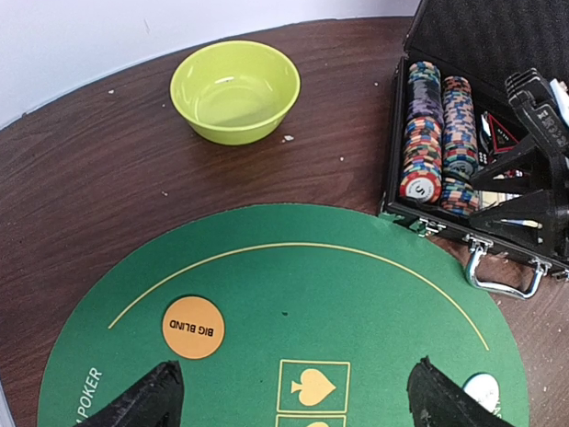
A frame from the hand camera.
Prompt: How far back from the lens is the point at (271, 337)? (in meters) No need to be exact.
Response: 0.23m

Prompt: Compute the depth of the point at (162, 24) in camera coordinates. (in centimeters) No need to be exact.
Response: 30cm

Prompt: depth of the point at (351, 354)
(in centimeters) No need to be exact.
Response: 22cm

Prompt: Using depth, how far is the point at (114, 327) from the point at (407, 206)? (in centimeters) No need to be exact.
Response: 26cm

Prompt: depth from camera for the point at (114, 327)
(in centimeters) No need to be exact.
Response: 21cm

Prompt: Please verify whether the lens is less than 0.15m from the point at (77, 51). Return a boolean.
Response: false

